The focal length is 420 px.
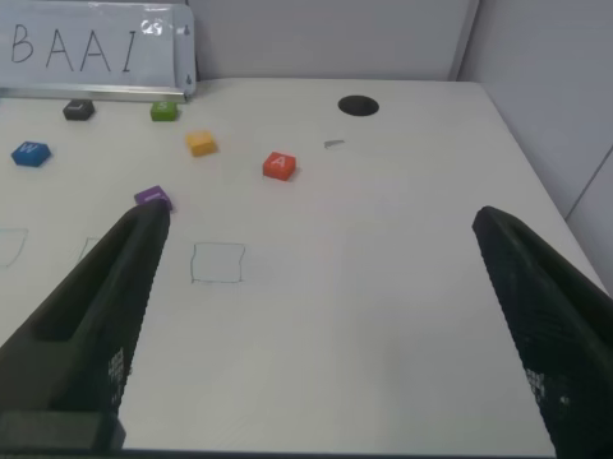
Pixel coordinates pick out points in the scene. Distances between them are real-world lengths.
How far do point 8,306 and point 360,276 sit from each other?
318 mm

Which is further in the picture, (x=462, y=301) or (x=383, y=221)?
(x=383, y=221)

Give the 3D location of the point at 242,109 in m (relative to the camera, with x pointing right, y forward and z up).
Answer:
(-0.093, 0.595, 0.174)

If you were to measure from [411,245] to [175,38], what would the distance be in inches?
17.00

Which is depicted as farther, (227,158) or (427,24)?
(427,24)

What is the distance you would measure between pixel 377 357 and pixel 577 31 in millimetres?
416

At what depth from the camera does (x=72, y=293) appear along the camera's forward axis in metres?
0.083

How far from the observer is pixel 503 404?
12.22 inches

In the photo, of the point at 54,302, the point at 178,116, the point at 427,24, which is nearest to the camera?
the point at 54,302

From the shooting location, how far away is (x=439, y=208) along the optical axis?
462mm

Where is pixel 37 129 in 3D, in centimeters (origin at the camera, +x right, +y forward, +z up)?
(-36.6, 54.7, 13.7)

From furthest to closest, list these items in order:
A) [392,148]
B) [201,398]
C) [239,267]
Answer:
[392,148]
[239,267]
[201,398]

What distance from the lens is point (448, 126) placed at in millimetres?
579

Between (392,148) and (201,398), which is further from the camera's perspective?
(392,148)

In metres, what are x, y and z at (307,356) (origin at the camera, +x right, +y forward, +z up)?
(0.000, 0.332, -0.102)

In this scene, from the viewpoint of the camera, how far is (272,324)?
1.155 feet

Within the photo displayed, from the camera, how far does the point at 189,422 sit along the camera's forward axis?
292mm

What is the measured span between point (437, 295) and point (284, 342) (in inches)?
5.75

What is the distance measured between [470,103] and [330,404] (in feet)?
1.653

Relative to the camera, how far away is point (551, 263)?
0.101 m

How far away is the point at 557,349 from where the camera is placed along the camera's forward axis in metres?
0.090

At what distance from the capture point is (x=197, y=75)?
64.5 centimetres

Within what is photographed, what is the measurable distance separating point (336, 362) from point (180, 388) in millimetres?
122
